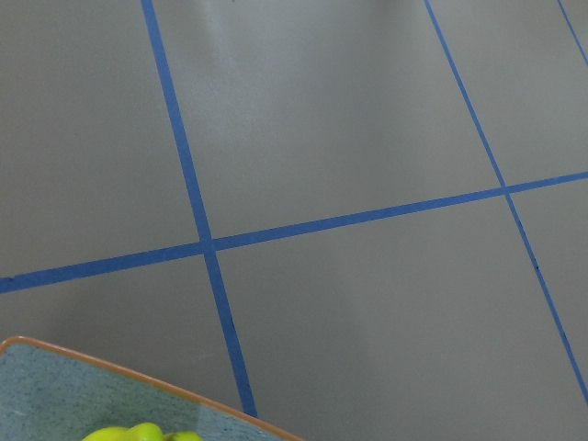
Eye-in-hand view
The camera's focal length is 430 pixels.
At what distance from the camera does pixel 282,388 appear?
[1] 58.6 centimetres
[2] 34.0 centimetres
2
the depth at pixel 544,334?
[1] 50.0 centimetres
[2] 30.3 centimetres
1
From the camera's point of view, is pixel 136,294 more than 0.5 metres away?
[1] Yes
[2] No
2
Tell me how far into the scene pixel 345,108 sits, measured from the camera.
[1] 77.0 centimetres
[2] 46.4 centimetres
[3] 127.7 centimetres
2
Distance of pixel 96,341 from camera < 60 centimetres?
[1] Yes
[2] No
1
